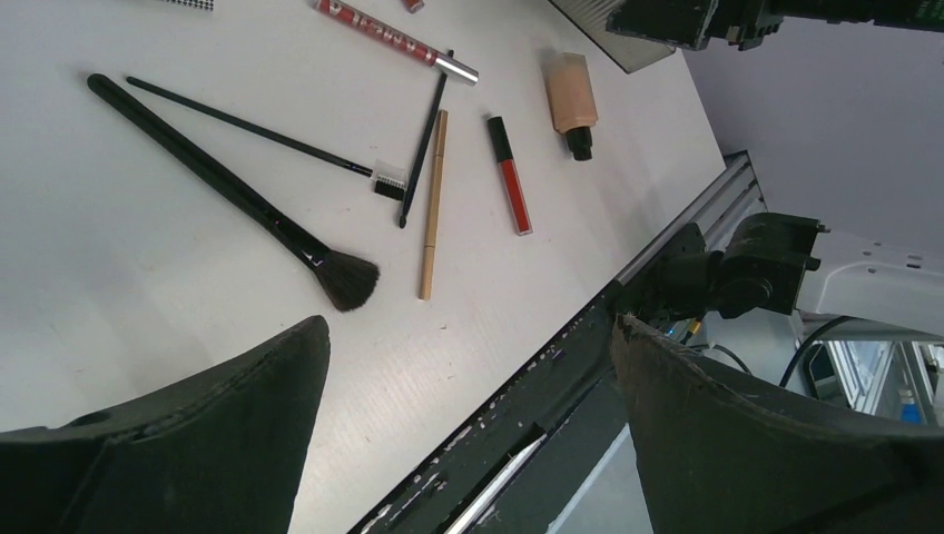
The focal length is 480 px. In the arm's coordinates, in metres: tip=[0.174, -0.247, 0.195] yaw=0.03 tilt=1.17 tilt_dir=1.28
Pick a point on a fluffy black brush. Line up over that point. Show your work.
Fluffy black brush: pixel (223, 184)
Where the gripper would land: (295, 341)
Gap right in the picture ≈ -0.050 m
Gap up in the picture ≈ 0.090 m
Picture right, in the arm's axes = (cos(yaw), sin(yaw)) = (cos(0.03), sin(0.03)) = (1.000, 0.030)
Picture up, in the arm's axes = (-sin(yaw), cos(yaw)) = (-0.030, 1.000)
Move = gap right × picture right + gap up × picture up = -0.050 × (1.000, 0.030) + 0.090 × (-0.030, 1.000) = (-0.053, 0.088) m
New position = tip + move = (0.174, -0.247) + (-0.053, 0.088) = (0.121, -0.159) m
Length of the move = √((-0.053)² + 0.088²) = 0.103 m
Lined up before moving (within 0.02 m)? 0.103 ≥ 0.02, so no
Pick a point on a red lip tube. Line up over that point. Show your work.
Red lip tube: pixel (510, 176)
Where the gripper would land: (295, 341)
Gap right in the picture ≈ 0.167 m
Gap up in the picture ≈ 0.141 m
Picture right, in the arm's axes = (cos(yaw), sin(yaw)) = (cos(0.03), sin(0.03)) = (1.000, 0.030)
Picture up, in the arm's axes = (-sin(yaw), cos(yaw)) = (-0.030, 1.000)
Move = gap right × picture right + gap up × picture up = 0.167 × (1.000, 0.030) + 0.141 × (-0.030, 1.000) = (0.163, 0.146) m
New position = tip + move = (0.174, -0.247) + (0.163, 0.146) = (0.337, -0.101) m
Length of the move = √(0.163² + 0.146²) = 0.219 m
Lined up before moving (within 0.02 m)? 0.219 ≥ 0.02, so no
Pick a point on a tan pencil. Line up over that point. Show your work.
Tan pencil: pixel (432, 211)
Where the gripper would land: (295, 341)
Gap right in the picture ≈ 0.094 m
Gap up in the picture ≈ 0.099 m
Picture right, in the arm's axes = (cos(yaw), sin(yaw)) = (cos(0.03), sin(0.03)) = (1.000, 0.030)
Picture up, in the arm's axes = (-sin(yaw), cos(yaw)) = (-0.030, 1.000)
Move = gap right × picture right + gap up × picture up = 0.094 × (1.000, 0.030) + 0.099 × (-0.030, 1.000) = (0.091, 0.102) m
New position = tip + move = (0.174, -0.247) + (0.091, 0.102) = (0.265, -0.145) m
Length of the move = √(0.091² + 0.102²) = 0.137 m
Lined up before moving (within 0.02 m)? 0.137 ≥ 0.02, so no
